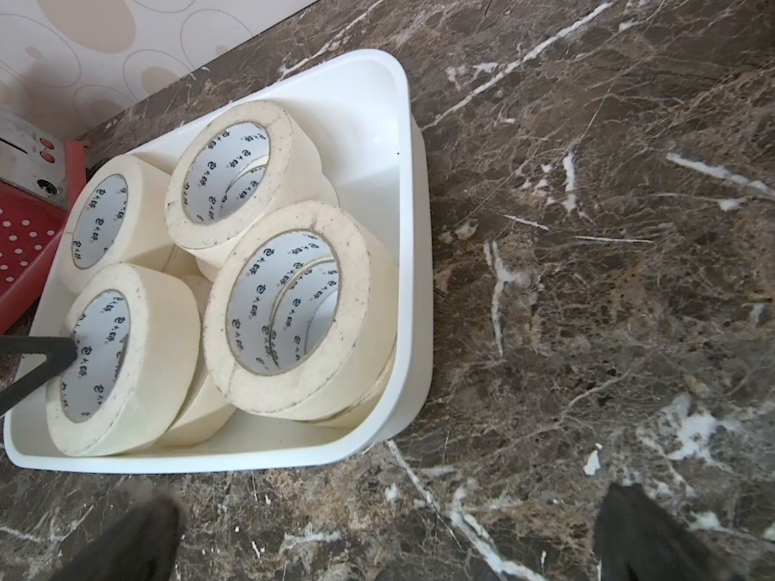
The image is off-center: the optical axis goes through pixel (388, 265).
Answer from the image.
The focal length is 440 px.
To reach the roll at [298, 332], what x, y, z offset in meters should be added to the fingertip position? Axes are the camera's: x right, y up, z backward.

(-0.068, 0.005, -0.215)

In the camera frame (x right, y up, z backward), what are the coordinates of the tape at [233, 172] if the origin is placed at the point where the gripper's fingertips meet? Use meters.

(-0.132, 0.120, -0.264)

